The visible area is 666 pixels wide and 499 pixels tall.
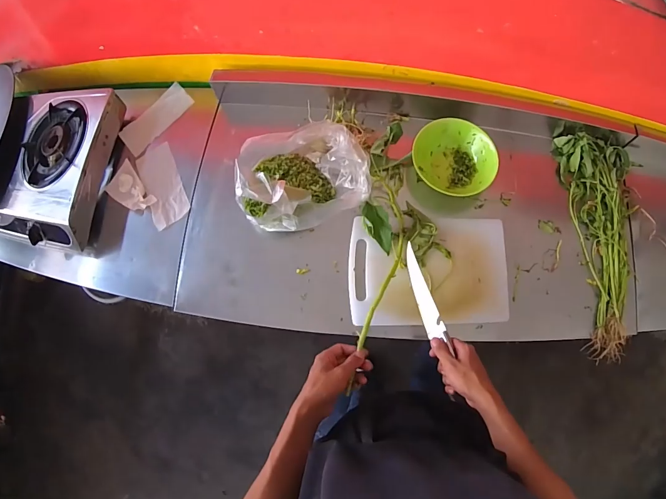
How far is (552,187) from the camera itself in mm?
753

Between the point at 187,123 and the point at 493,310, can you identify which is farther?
the point at 187,123

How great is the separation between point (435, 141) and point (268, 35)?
16.31 inches

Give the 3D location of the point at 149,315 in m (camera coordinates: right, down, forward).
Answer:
(-0.796, 0.291, 1.503)

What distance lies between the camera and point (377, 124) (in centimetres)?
80.3

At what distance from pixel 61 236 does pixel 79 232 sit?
6.2 centimetres

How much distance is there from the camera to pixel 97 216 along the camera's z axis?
2.552 feet

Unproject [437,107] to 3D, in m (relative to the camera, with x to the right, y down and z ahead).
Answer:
(0.236, -0.330, 0.826)

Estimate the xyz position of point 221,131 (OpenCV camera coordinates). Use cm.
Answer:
(-26.3, -26.1, 82.7)

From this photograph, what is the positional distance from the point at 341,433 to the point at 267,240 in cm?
39.9

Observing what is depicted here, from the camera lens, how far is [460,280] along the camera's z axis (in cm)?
71.0

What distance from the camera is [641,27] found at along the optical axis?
419 mm

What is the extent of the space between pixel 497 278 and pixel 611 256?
0.971 ft

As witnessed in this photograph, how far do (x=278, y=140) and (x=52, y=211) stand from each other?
1.825ft

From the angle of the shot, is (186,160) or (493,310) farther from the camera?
(186,160)

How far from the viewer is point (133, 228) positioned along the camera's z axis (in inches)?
30.53

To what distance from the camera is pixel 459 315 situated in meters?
0.696

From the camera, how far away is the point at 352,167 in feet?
2.242

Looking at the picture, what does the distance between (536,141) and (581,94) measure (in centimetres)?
16.6

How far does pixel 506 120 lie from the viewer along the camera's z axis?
31.66 inches
